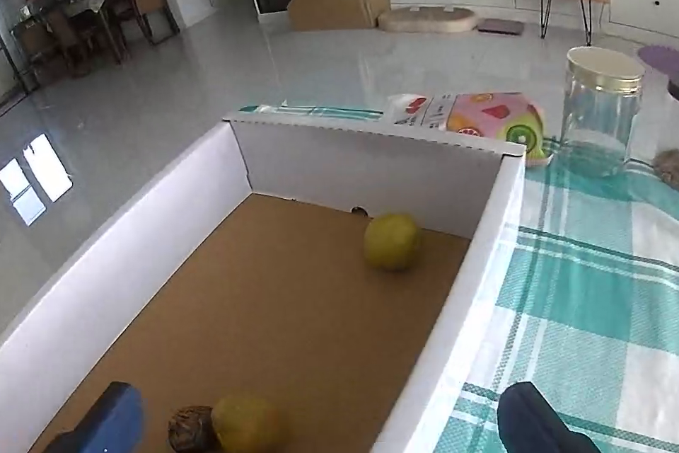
Question: What's the distance from my viewpoint to the yellow-green round fruit located at column 392, row 239?
[a] 34.8 centimeters [b] 16.3 centimeters [c] 23.9 centimeters [d] 50.8 centimeters
Answer: a

Question: The yellow-green round fruit located at column 392, row 239 width?
[a] 8.6 centimeters [b] 4.7 centimeters [c] 15.8 centimeters [d] 2.6 centimeters
Answer: b

